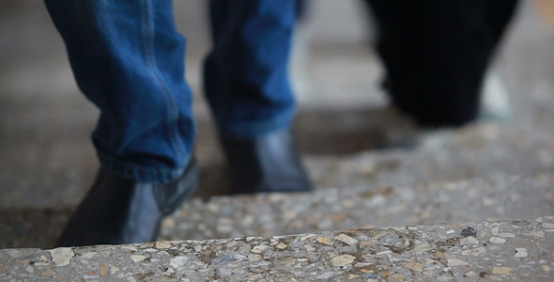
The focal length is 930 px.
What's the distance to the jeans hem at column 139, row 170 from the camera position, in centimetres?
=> 166.2 centimetres
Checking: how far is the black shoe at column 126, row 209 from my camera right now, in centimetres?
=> 166.3 centimetres
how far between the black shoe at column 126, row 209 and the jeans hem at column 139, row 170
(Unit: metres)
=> 0.072 metres
